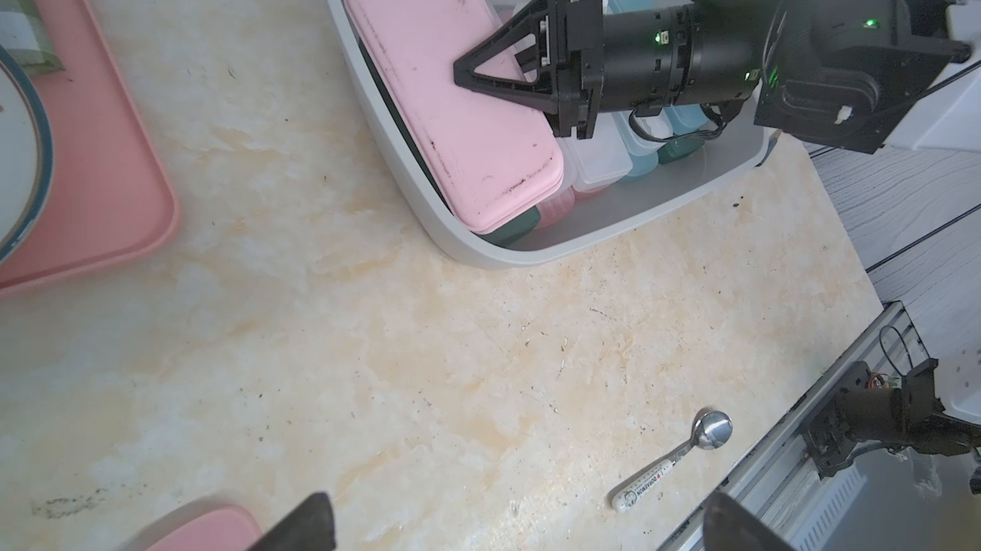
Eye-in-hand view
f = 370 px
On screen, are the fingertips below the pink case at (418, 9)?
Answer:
Yes.
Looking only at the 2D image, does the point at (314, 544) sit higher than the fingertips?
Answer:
No.
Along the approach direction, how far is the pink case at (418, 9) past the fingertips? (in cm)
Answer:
25.7 centimetres.
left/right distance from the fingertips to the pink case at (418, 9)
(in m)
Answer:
0.061 metres left.
